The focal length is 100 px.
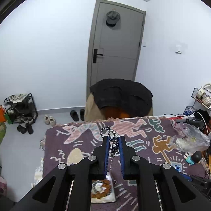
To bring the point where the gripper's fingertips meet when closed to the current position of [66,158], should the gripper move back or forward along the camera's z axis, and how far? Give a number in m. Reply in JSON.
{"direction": "forward", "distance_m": 0.225}

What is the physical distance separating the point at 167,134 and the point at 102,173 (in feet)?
1.983

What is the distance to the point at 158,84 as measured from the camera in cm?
123.4

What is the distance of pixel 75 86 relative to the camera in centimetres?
164.4

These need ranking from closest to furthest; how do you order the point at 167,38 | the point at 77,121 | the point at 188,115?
the point at 188,115 < the point at 167,38 < the point at 77,121

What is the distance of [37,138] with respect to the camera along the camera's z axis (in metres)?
1.234

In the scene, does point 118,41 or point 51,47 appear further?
point 118,41

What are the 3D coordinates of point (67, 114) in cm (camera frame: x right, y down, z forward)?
(-70.4, 16.3, 178.1)

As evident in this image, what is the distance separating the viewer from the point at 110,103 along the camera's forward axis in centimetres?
66.9

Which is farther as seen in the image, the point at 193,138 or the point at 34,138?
the point at 34,138

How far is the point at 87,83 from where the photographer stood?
1660mm

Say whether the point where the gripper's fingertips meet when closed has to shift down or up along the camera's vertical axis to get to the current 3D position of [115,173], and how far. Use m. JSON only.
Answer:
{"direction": "down", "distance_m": 0.216}

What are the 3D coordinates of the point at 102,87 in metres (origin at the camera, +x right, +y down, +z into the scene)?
(-0.019, -0.126, 0.711)

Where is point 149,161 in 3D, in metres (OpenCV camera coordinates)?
(0.196, 0.246, 0.362)

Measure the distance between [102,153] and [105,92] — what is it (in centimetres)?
61.9

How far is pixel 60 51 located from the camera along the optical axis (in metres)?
1.265

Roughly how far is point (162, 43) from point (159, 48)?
0.329ft

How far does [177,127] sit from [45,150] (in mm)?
714

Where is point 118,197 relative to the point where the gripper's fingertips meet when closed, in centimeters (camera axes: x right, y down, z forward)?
(2.7, 26.8, 10.3)

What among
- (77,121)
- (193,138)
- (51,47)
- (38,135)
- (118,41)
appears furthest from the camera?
(77,121)

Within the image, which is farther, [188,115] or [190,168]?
[188,115]

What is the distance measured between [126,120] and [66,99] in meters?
1.456

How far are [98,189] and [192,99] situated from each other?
1087 mm

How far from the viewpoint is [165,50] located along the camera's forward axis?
3.291ft

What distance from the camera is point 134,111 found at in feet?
2.316

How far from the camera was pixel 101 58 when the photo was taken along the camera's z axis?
4.889 ft

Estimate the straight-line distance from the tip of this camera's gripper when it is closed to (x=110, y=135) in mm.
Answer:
20
